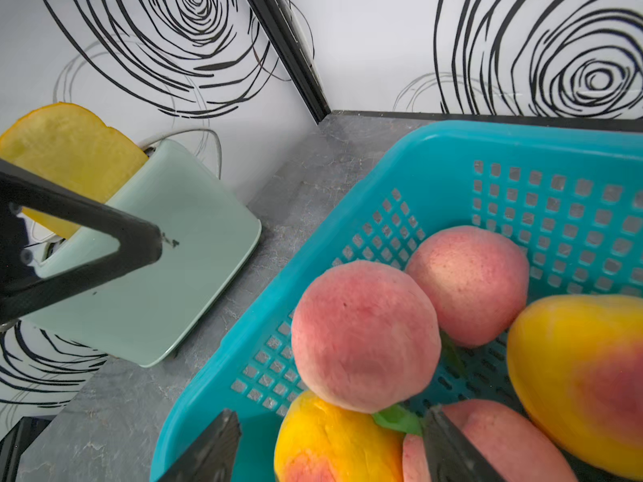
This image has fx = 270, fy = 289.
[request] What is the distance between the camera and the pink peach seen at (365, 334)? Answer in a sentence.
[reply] The image puts the pink peach seen at (365, 334) at a depth of 121 millimetres.
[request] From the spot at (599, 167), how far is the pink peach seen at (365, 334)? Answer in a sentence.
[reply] A straight line from the spot at (599, 167) to the pink peach seen at (365, 334) would be 130 millimetres long.
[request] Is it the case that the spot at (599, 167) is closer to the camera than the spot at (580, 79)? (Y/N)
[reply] Y
